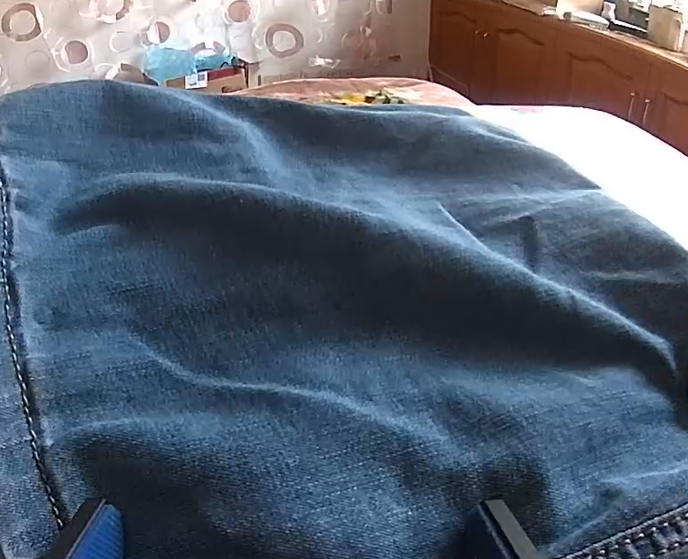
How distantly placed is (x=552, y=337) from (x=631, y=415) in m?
0.029

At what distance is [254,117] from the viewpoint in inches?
7.87

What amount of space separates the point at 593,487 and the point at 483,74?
203.7 cm

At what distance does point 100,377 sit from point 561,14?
1.866 m

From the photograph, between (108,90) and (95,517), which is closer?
(95,517)

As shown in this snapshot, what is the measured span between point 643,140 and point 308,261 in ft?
1.399

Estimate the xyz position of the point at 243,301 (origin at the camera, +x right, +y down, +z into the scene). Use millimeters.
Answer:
(-23, 5, 128)

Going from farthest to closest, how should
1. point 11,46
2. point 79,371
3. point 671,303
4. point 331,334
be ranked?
point 11,46 → point 671,303 → point 331,334 → point 79,371

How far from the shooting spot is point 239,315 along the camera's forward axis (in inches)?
4.93

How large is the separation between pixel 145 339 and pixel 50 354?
0.072ft

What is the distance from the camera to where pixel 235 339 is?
0.121m

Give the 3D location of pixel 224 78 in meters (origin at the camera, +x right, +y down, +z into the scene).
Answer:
(-0.379, -0.684, 1.741)

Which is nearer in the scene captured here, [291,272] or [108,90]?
[291,272]

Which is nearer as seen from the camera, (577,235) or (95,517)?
(95,517)

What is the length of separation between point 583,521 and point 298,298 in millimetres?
82

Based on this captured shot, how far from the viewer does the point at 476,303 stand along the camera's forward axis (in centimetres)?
13.6

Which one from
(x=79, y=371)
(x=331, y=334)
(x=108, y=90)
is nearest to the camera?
(x=79, y=371)

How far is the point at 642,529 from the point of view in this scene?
0.322 feet

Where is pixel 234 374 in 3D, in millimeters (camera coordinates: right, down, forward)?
(-23, 20, 113)

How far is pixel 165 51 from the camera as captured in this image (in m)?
1.765

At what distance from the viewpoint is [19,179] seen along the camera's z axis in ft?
0.465

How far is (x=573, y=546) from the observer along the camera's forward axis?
0.096m

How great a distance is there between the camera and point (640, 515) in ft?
0.330
